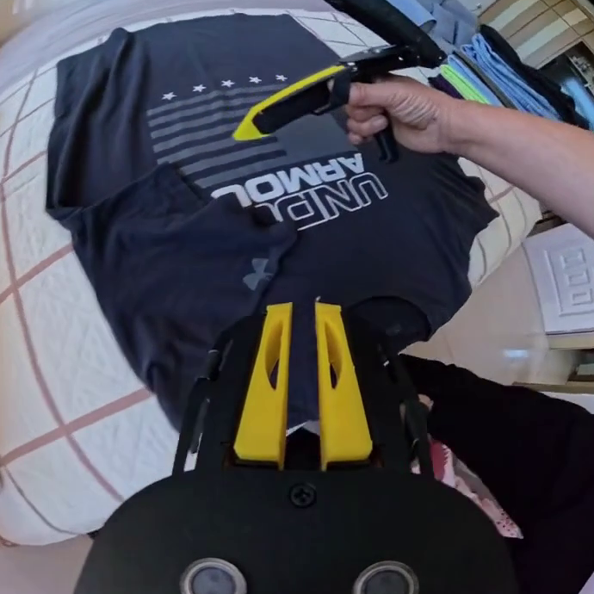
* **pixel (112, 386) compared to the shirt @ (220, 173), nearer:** Pixel (112, 386)
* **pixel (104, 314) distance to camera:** 24.3 centimetres
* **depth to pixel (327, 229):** 34.8 centimetres
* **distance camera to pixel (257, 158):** 33.9 centimetres
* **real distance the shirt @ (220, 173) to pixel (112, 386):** 32.5 centimetres
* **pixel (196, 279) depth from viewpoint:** 28.4 centimetres
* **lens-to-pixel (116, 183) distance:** 27.2 centimetres
